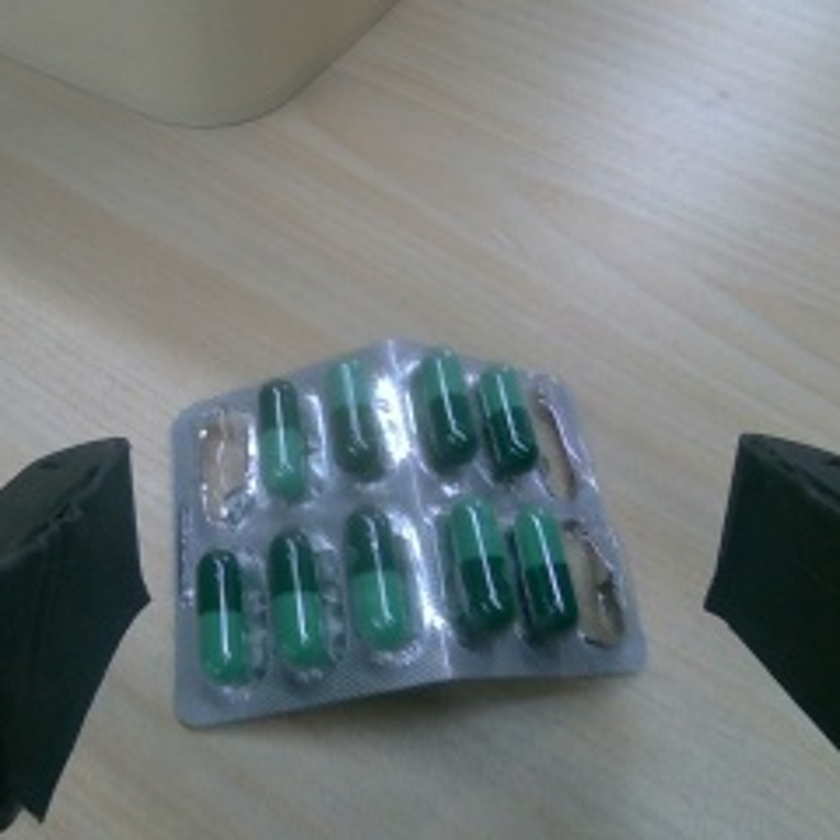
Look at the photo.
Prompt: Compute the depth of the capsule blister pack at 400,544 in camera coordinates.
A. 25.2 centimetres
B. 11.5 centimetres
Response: B

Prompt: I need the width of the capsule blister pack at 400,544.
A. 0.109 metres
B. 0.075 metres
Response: B

